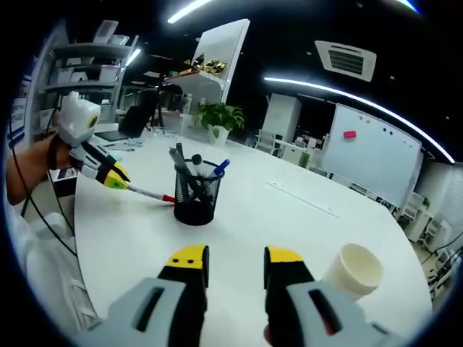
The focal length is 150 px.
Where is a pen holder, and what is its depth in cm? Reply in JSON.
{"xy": [197, 191], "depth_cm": 23.4}
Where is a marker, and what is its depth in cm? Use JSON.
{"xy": [219, 170], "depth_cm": 26.2}
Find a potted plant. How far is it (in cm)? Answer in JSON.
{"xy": [219, 118], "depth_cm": 93.4}
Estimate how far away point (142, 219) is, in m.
0.224
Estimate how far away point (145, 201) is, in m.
0.276
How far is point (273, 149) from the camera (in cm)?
330.4
